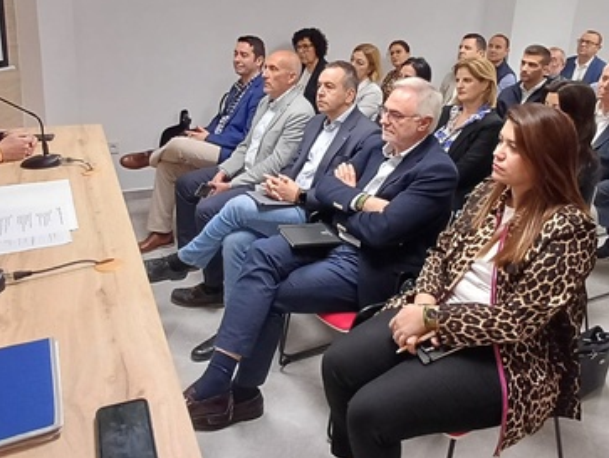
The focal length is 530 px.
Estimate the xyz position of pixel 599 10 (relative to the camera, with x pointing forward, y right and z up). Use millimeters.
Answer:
(6029, 3524, 2611)

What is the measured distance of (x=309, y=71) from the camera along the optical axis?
4056 millimetres

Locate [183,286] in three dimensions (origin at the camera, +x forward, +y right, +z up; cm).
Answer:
(298, -66, -29)

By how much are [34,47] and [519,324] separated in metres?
3.65

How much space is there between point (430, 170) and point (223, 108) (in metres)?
2.25

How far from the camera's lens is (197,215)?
9.09 feet

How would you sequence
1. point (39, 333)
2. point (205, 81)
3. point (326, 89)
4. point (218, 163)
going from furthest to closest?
point (205, 81) → point (218, 163) → point (326, 89) → point (39, 333)

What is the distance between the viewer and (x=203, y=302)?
2805 mm

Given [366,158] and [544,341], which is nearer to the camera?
[544,341]

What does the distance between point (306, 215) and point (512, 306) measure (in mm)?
1163

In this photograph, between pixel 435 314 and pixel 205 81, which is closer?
pixel 435 314

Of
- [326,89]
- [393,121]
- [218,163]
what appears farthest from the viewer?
[218,163]

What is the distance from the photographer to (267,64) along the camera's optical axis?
115 inches

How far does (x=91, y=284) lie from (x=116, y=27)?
3.34 meters

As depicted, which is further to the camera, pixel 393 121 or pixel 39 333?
pixel 393 121

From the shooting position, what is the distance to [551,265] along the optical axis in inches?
54.1

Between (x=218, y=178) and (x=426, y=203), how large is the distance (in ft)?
4.45

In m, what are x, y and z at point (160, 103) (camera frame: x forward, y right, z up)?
(4.36, -1.22, 1.08)

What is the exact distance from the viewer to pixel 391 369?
156cm

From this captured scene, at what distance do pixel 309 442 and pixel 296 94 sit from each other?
5.68 ft

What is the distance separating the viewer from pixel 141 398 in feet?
3.13

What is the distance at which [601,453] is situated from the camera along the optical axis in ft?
6.72

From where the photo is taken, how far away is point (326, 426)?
210 cm
